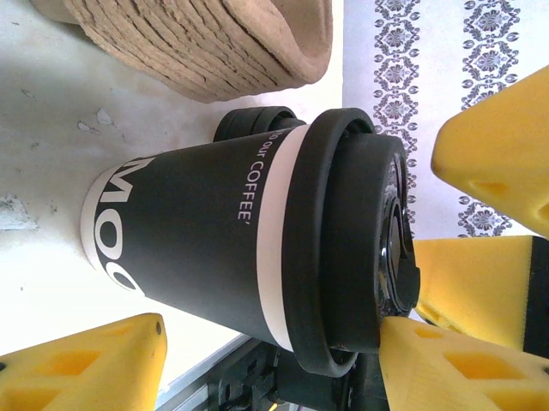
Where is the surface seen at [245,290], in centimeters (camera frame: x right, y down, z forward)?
(-0.6, 2.3, 9.2)

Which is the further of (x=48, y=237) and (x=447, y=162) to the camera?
(x=48, y=237)

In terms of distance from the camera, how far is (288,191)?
0.283 feet

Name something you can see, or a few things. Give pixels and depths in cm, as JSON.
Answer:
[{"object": "takeout coffee", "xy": [214, 231], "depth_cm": 9.8}]

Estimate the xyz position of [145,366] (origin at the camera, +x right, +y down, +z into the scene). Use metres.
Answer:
(-0.029, 0.038, 0.080)

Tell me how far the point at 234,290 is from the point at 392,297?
0.161 ft

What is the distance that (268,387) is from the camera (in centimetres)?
28.6

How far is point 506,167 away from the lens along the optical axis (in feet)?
0.198

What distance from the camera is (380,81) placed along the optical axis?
0.563 metres

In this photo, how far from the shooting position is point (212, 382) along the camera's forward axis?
0.754 feet

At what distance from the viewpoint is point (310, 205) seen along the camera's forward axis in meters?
0.082

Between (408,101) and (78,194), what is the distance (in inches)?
21.03

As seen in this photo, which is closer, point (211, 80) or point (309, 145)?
point (309, 145)

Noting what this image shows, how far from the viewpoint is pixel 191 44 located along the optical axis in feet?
0.329

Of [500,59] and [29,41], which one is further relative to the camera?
[500,59]

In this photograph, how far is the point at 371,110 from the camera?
57.1 centimetres

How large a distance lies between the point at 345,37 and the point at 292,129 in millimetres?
568

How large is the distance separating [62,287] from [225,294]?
0.080 metres
